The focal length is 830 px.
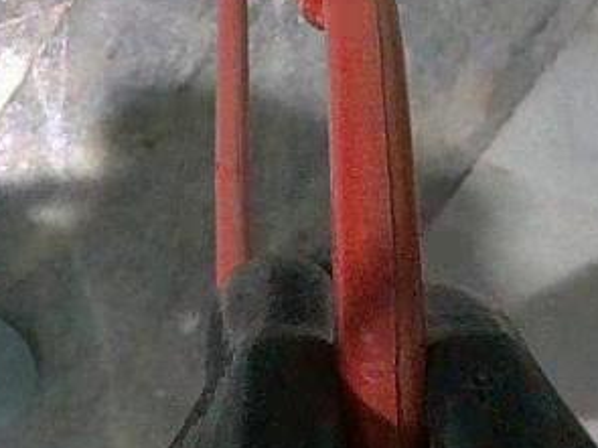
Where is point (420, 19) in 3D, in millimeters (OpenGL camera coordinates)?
(91, 152, -619)

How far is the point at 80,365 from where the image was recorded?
2.093 ft

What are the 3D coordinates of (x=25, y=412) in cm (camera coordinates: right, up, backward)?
(-21.5, -14.9, -64.2)

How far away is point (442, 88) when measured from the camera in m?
0.624

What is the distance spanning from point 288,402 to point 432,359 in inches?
0.55

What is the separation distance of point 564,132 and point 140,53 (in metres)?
0.325

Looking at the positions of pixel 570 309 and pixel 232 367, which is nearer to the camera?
pixel 232 367

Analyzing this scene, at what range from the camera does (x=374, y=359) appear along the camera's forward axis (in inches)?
2.70

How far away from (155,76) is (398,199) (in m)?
0.568

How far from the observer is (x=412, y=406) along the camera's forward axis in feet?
0.222

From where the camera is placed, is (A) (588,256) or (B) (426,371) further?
(A) (588,256)

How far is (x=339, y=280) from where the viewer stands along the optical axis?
73mm

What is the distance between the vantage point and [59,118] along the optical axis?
2.048 feet

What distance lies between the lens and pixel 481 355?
2.74 inches

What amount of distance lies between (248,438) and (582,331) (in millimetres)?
626

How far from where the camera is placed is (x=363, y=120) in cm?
7.8

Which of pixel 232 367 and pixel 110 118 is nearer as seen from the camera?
pixel 232 367
